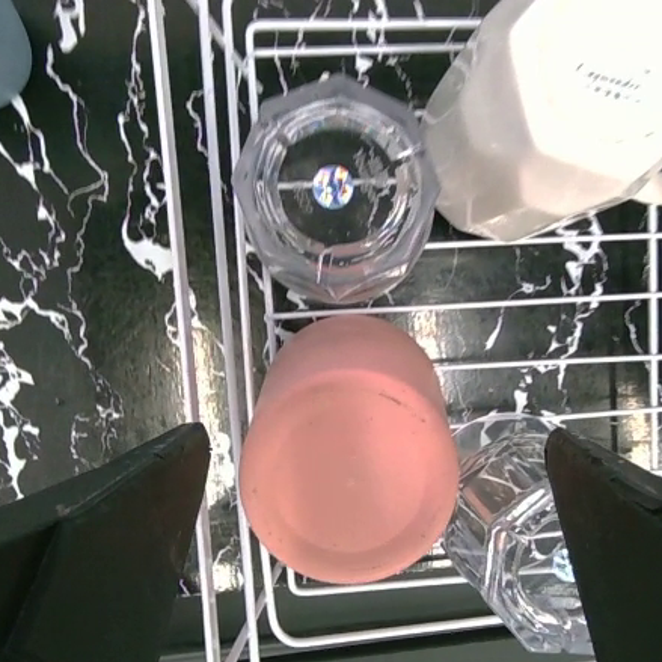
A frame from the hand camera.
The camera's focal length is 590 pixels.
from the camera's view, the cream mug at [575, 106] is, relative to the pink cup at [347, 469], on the right.
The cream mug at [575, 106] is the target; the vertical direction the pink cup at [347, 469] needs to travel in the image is up.
